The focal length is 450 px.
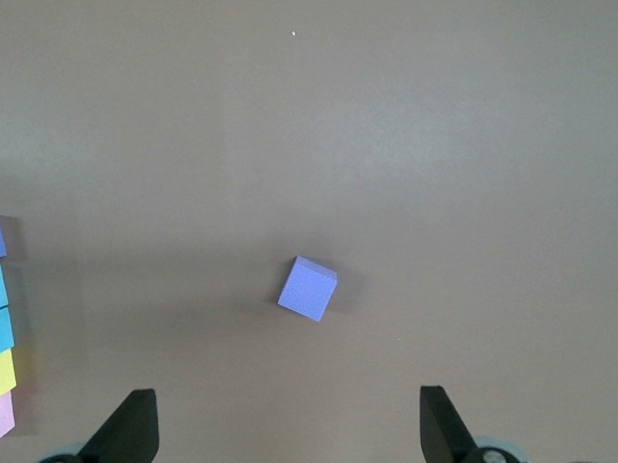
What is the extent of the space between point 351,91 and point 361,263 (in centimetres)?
23.8

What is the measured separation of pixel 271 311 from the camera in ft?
2.114

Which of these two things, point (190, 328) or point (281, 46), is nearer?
point (281, 46)

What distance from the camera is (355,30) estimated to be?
597 millimetres

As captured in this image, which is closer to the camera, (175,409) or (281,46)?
(281,46)

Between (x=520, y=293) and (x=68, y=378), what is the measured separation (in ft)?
2.213

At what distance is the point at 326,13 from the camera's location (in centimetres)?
59.5

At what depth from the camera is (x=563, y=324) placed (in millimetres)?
634

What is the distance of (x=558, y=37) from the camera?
59.0 centimetres

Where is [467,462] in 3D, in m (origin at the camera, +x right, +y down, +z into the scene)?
(0.038, 0.056, 0.105)

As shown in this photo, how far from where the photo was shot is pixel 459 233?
0.624m

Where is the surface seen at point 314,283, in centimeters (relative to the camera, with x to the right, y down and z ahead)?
(0.7, 6.8, 58.0)

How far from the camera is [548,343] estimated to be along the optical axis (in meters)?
0.639

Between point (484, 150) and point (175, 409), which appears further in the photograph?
point (175, 409)

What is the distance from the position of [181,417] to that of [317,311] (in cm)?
27.9

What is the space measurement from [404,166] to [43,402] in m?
0.636

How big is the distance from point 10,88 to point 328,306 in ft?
1.754

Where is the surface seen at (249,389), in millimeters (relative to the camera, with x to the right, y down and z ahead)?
(-88, 234, 659)

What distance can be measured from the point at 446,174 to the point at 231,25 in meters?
0.356

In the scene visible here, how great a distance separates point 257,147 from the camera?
618mm

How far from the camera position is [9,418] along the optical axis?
661mm
